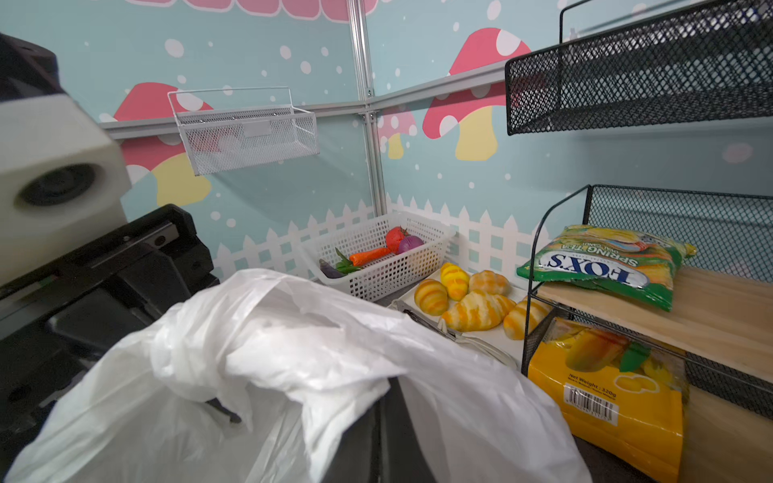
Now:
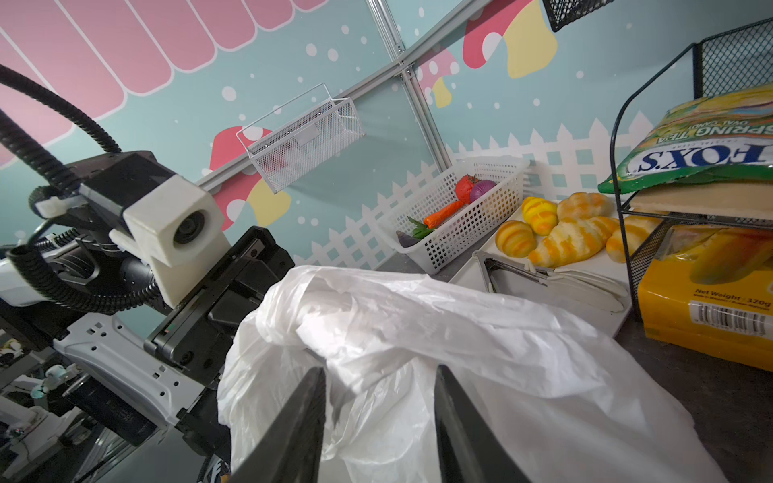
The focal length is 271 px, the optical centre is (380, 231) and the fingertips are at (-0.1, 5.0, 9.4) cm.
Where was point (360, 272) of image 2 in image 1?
[332, 293]
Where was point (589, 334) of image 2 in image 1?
[547, 402]
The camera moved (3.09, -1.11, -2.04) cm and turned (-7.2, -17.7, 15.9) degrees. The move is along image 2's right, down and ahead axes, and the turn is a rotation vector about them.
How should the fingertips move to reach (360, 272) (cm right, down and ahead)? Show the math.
In image 1: (332, 293)
Lens distortion: small
Corrected for the turn = (332, 293) rotated by (7.2, 17.7, -15.9) degrees = (429, 257)
Shift in x = 429 - 360 = 69 px
Pixels from centre = 429 - 380 = 49 px
Depth = (focal length · move right - pixels from centre · move ahead) / shift = (271 · 3.09 - 49 · (-2.04)) / 69 = (837.39 - (-99.96)) / 69 = 937.35 / 69 = 13.6 cm
Right of the camera ≈ -1.0 cm
Down from the camera ≈ 1.9 cm
Offset = (right, down, depth) - fingertips = (-1.0, 1.9, 13.6) - (-0.1, 5.0, 9.4) = (-0.9, -3.1, 4.2) cm
Between the fingers? no
